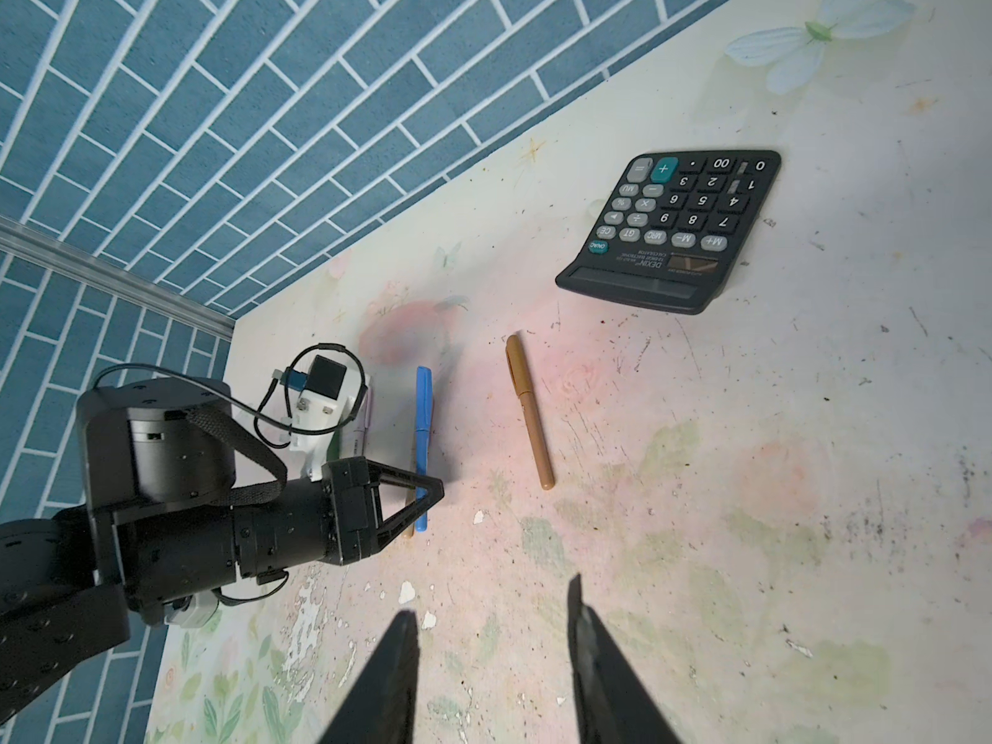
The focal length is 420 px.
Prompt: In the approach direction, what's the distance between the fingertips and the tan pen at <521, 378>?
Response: 279 mm

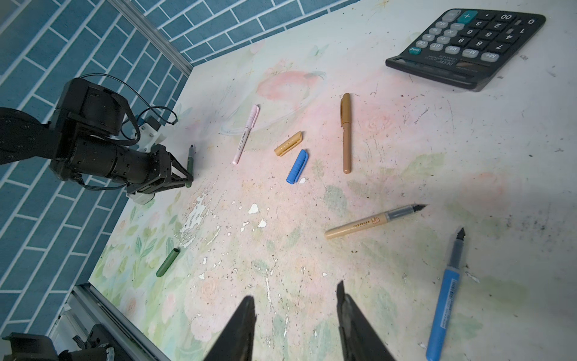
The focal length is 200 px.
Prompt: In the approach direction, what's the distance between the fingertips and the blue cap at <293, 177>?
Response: 243 mm

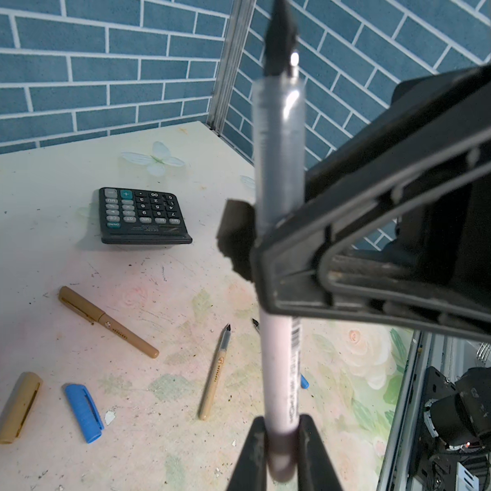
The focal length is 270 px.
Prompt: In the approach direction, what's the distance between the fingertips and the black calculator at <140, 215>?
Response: 362 mm

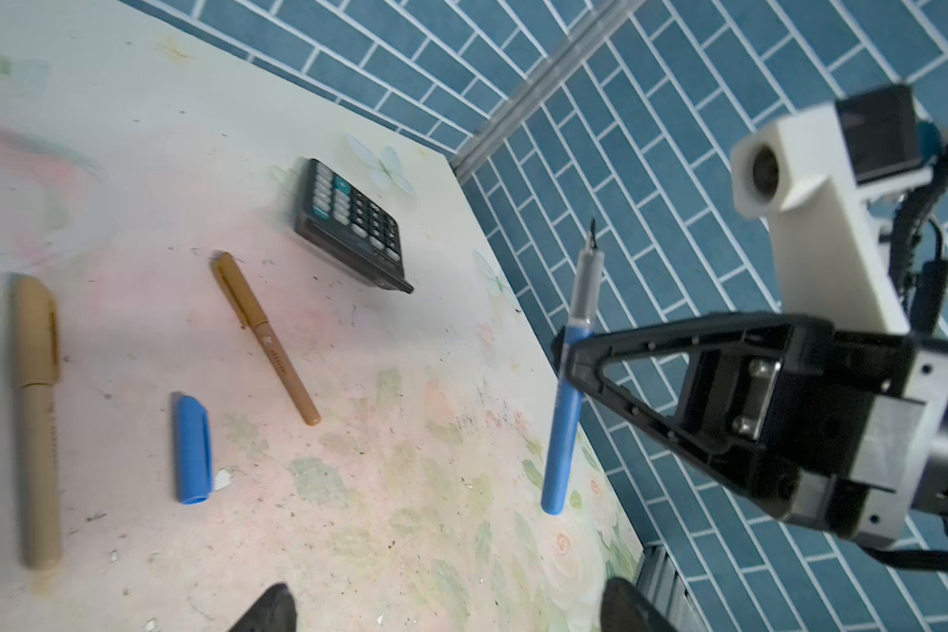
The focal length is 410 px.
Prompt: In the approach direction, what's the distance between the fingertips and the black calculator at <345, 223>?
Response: 361 mm

